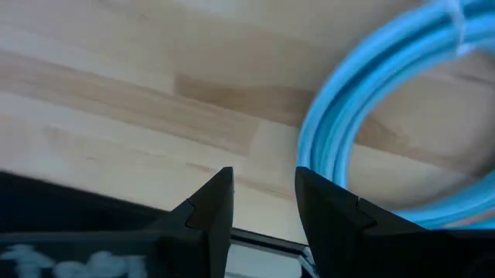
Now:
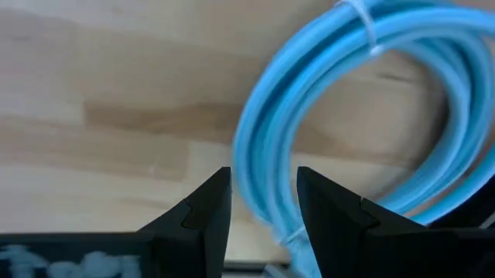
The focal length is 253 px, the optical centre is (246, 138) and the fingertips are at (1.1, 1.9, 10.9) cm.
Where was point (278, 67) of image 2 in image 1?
[352, 62]
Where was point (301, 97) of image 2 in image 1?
[372, 92]
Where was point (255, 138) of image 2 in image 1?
[322, 124]
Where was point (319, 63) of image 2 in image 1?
[396, 61]
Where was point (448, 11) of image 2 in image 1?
out of view
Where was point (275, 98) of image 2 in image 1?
[348, 89]
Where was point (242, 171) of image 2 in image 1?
[305, 154]
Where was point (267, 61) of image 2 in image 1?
[344, 55]
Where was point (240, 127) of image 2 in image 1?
[309, 113]
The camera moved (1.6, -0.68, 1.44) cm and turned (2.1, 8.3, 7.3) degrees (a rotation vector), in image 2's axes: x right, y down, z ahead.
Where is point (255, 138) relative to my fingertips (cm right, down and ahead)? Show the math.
Same point in image 1: (322, 124)
Lens distortion: small
Without the rotation = (322, 124) rotated by (-2.1, -8.3, -7.3) degrees = (282, 127)
Shift in x = 282 − 255 = 27 px
Pixels from centre = 282 − 246 = 36 px
Depth = (focal length × move right − pixels from centre × move ahead) ÷ shift = (253 × 1.6 − 36 × 1.44) ÷ 27 = (404.8 − 51.84) ÷ 27 = 352.96 ÷ 27 = 13.1 cm
Right of the camera = (x − centre x) × depth ÷ focal length = (255 − 246) × 13.1 ÷ 253 = 0.5 cm
Down from the camera = (y − centre y) × depth ÷ focal length = (138 − 138) × 13.1 ÷ 253 = 0.0 cm
Offset = (right, down, depth) − fingertips = (0.5, 0.0, 13.1) − (1.1, 1.9, 10.9) = (-0.6, -1.9, 2.2) cm
If I closed now, would that point be between the fingertips? no
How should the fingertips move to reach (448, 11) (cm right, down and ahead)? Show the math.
Same point in image 1: out of view, so can't triangulate
Depth ≈ 10.1 cm
Right of the camera = (x − centre x) × depth ÷ focal length = (448 − 246) × 10.1 ÷ 253 = 8.1 cm
Down from the camera = (y − centre y) × depth ÷ focal length = (11 − 138) × 10.1 ÷ 253 = -5.1 cm
Offset = (right, down, depth) − fingertips = (8.1, -5.1, 10.1) − (1.1, 1.9, 10.9) = (7.0, -7.0, -0.8) cm
If I closed now, would that point be between the fingertips? no
